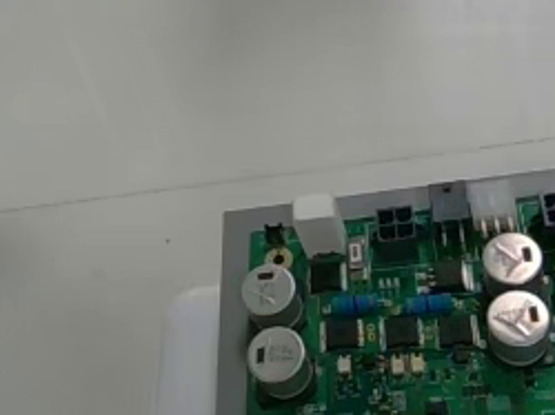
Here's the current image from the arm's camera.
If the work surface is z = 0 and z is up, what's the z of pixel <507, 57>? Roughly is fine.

0.00 m.

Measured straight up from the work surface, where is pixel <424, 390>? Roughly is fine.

0.14 m.

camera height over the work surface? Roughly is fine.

0.39 m.

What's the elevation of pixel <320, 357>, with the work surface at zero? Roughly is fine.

0.14 m.

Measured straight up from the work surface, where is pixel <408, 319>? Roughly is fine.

0.14 m.

